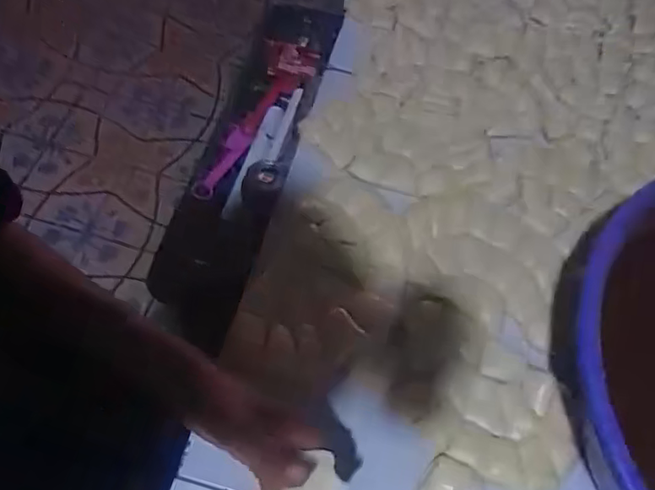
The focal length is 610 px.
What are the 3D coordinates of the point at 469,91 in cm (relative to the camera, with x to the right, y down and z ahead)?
(17.2, -18.5, 74.2)

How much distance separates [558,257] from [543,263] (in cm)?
1.7

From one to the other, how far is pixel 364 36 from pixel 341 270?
0.345 meters

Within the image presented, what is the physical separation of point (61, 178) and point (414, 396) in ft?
5.064

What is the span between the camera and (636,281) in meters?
0.691

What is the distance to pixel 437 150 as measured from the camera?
2.261 feet

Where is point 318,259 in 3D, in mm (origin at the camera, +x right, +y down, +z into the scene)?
(-9, 14, 594)

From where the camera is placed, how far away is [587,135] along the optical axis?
0.707 m

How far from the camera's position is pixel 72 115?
193.1cm

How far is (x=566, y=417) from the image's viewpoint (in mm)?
540

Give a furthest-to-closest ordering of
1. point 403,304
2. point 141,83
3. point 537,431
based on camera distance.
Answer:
point 141,83 > point 403,304 > point 537,431

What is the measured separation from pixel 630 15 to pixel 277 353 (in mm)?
663

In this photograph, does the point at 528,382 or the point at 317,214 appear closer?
the point at 528,382

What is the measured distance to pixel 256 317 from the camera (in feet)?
1.842

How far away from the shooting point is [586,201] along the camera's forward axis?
658mm

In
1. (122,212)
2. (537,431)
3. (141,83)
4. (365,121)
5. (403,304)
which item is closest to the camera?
(537,431)

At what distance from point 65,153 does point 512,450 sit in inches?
66.68

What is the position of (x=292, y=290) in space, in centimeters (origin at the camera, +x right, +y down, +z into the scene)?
(-3.3, 4.3, 57.3)

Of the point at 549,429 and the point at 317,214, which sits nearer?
the point at 549,429

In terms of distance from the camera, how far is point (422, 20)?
78.6cm

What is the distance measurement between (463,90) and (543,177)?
0.490 ft

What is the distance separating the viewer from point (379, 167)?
2.211 feet

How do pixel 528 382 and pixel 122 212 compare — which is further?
pixel 122 212
